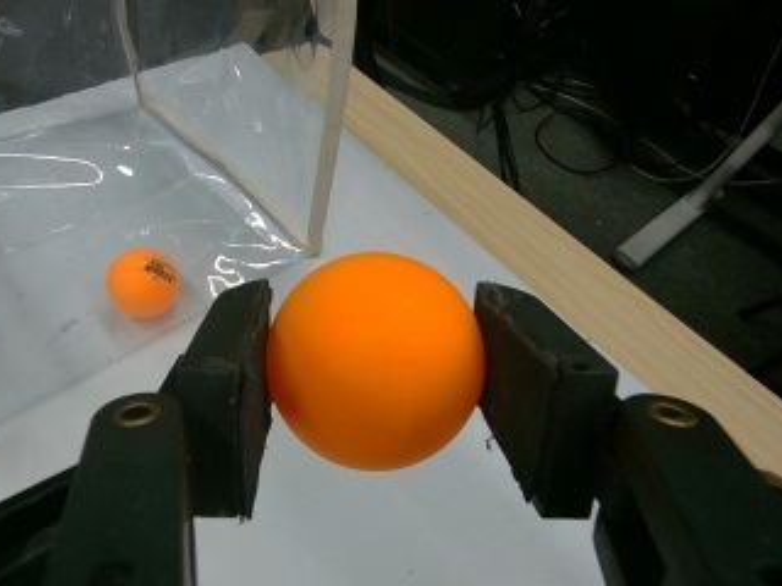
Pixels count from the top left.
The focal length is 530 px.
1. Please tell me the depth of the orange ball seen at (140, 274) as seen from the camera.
28.9 centimeters
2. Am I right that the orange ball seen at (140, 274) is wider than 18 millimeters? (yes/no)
yes
